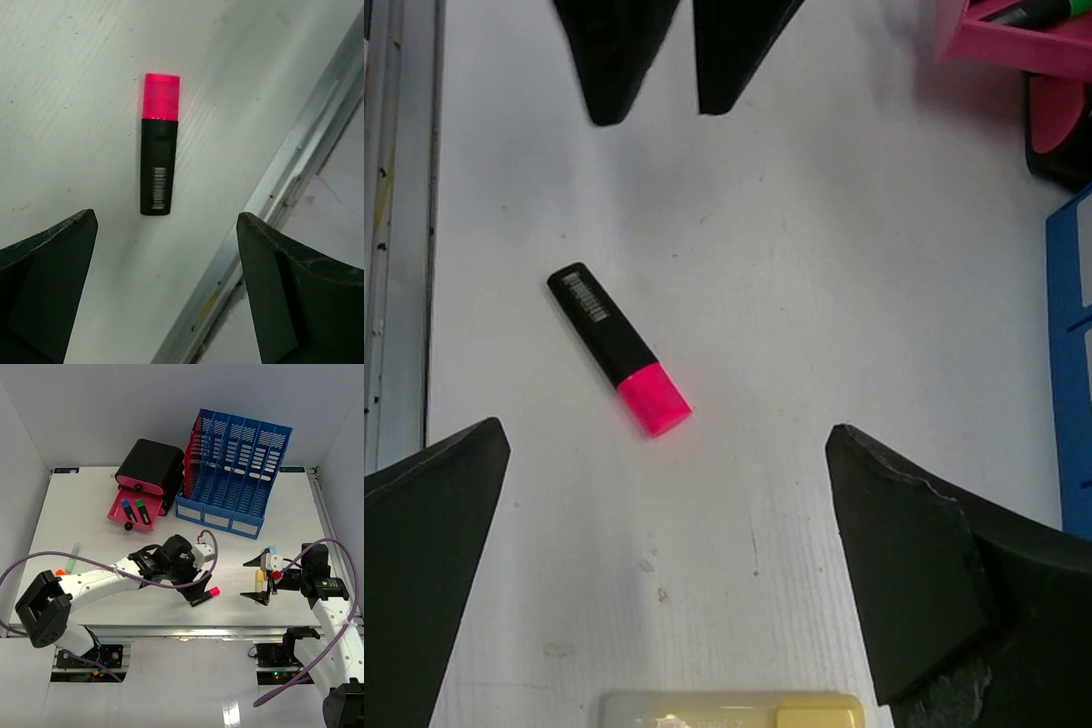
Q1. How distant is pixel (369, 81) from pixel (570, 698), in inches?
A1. Approx. 14.7 in.

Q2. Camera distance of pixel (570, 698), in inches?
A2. Approx. 9.8 in.

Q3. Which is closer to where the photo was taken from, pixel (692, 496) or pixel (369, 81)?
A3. Pixel (692, 496).

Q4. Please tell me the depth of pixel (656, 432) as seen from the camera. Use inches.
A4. Approx. 11.8 in.

